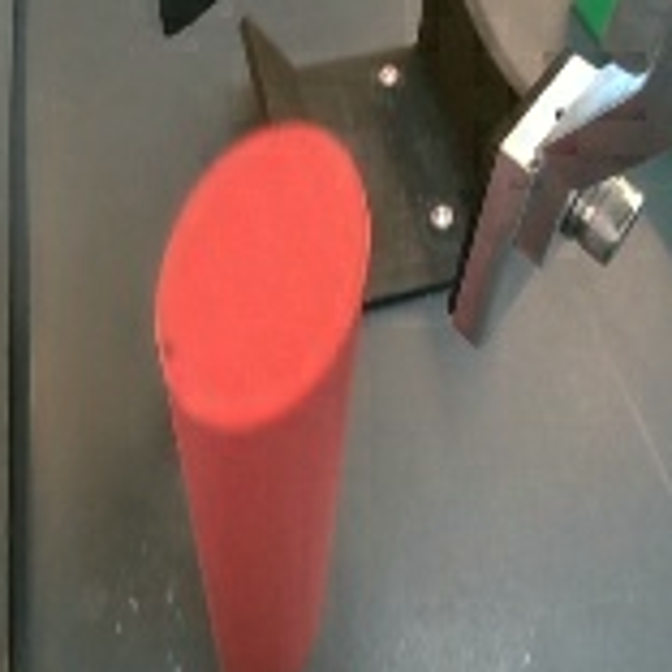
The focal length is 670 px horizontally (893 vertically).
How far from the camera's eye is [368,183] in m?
0.326

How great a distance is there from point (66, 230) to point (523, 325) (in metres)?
0.214

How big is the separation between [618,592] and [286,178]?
19.5 cm

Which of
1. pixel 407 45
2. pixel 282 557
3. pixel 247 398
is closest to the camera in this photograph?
pixel 247 398

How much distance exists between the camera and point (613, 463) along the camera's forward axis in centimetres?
28.0

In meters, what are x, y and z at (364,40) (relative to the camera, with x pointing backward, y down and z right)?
(-0.380, -0.128, 0.016)

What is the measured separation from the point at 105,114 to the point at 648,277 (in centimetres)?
27.6

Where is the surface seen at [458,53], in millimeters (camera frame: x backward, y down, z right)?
(-320, -102, 59)

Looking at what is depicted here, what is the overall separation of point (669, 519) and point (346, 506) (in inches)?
4.91

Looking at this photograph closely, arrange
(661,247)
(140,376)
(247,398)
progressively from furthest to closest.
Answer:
(661,247), (140,376), (247,398)

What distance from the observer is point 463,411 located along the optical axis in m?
0.286

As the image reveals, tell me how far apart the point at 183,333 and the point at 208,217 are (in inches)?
0.78

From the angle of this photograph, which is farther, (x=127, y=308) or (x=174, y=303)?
(x=127, y=308)

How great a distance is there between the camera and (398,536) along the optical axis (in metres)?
0.261

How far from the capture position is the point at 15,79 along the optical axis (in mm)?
349

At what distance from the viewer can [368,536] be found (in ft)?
0.854

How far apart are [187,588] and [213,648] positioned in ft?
0.062

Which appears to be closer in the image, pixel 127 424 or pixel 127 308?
pixel 127 424

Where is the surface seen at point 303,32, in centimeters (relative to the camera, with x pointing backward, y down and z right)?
(-38.0, -13.2, -1.9)

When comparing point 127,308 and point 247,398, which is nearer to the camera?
point 247,398

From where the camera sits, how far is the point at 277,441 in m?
0.112

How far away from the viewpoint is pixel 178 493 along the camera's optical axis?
26.1 cm

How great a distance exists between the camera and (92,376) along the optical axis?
0.279m
